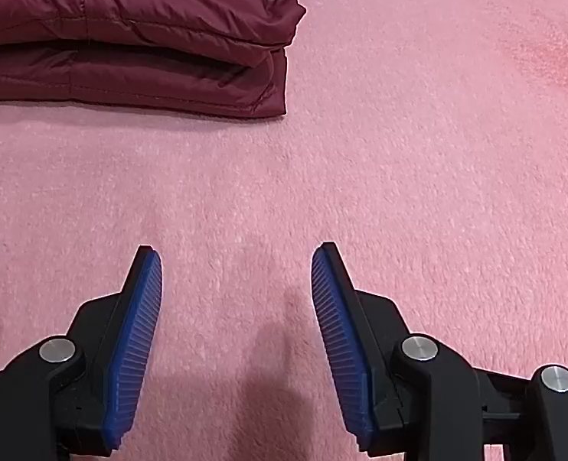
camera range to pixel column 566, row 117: 233 mm.
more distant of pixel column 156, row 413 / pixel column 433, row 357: Pixel column 156, row 413.
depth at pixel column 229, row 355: 138 mm.
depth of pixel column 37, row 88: 185 mm.
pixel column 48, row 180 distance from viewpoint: 169 mm.
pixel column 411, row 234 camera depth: 172 mm.
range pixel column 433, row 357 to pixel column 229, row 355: 72 mm.
